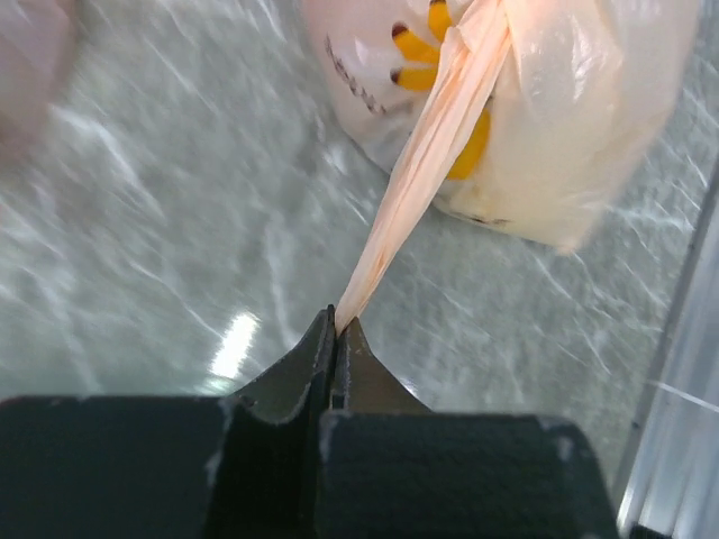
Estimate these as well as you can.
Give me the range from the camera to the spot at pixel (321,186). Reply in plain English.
It's about 31.9 cm away.
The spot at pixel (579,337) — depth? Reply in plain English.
It's roughly 33.4 cm from the lens.
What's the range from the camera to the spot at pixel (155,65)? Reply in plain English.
I'd estimate 31.2 cm.
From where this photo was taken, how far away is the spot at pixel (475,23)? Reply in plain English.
Its depth is about 13.3 cm.
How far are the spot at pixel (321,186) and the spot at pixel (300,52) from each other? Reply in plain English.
Looks like 10.5 cm.
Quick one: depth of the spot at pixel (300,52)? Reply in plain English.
32.8 cm from the camera.
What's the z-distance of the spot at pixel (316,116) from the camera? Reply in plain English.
It's roughly 32.4 cm from the lens.
